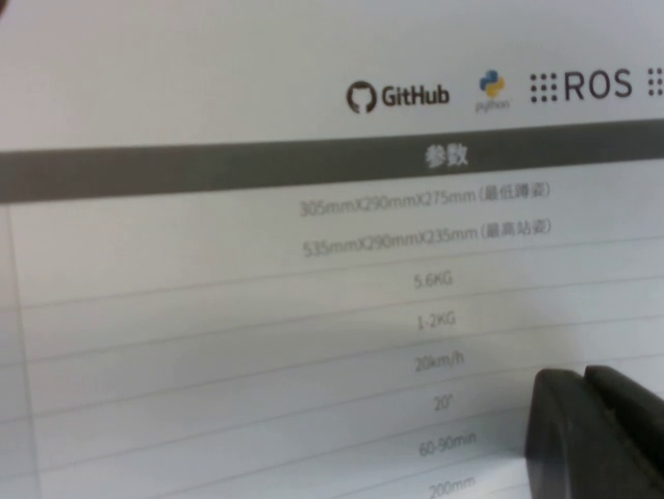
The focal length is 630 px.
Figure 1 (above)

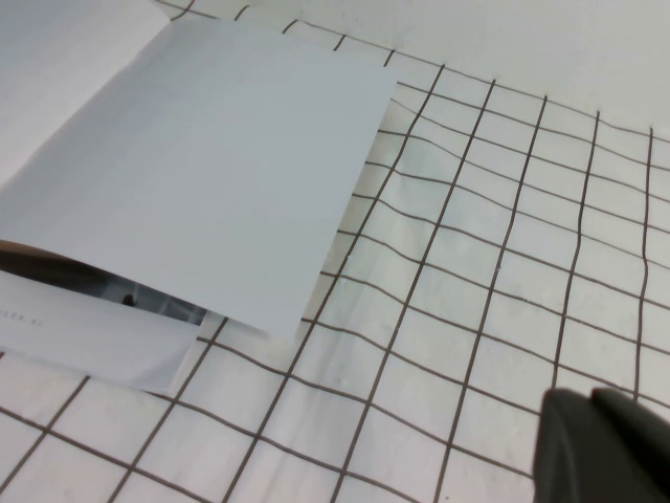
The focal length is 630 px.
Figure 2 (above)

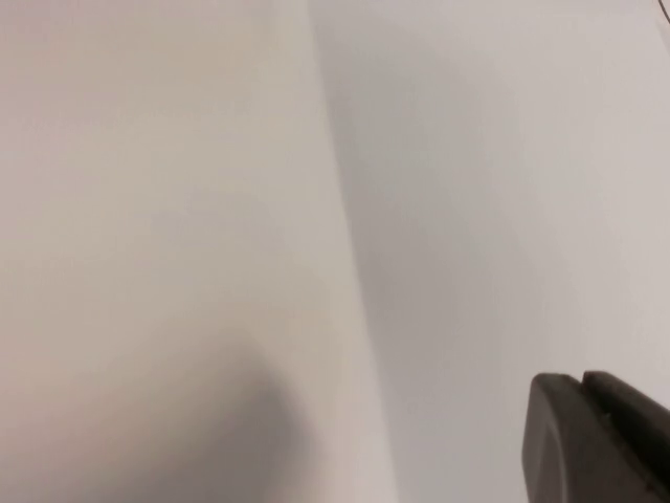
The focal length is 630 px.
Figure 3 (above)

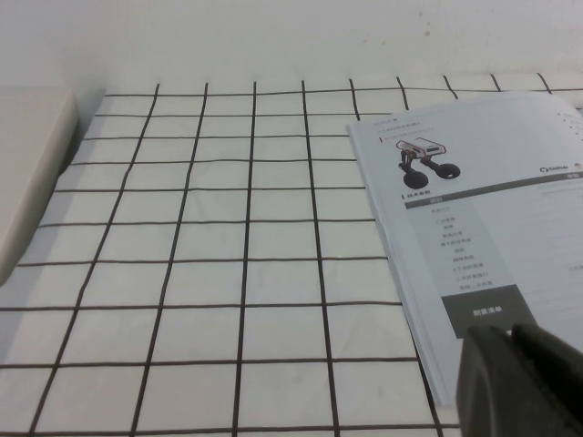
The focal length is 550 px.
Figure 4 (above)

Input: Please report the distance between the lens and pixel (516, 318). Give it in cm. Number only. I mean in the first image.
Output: 12.3
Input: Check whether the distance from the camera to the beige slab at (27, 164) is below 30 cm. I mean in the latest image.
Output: No
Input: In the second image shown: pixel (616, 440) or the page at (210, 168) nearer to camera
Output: pixel (616, 440)
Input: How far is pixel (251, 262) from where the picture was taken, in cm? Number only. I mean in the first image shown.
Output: 12.2
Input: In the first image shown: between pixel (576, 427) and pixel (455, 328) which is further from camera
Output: pixel (455, 328)
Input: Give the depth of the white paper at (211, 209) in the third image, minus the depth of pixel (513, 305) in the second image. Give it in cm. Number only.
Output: -13.2
